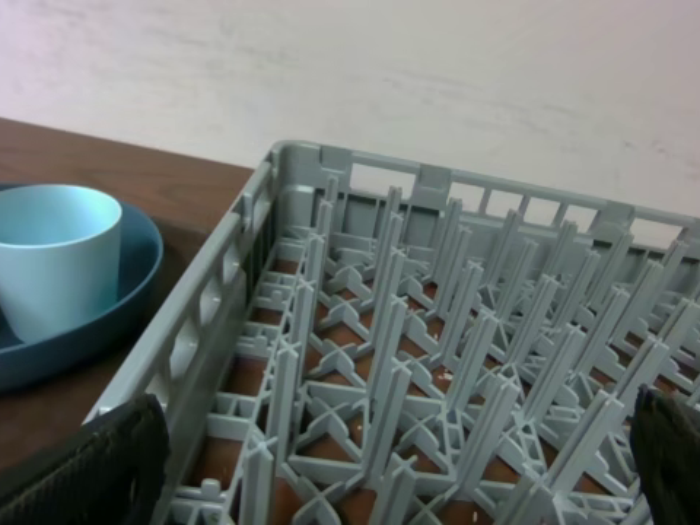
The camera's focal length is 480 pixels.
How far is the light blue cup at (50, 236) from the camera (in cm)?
29.3
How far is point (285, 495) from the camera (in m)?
0.243
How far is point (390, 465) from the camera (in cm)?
25.4
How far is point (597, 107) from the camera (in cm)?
54.7
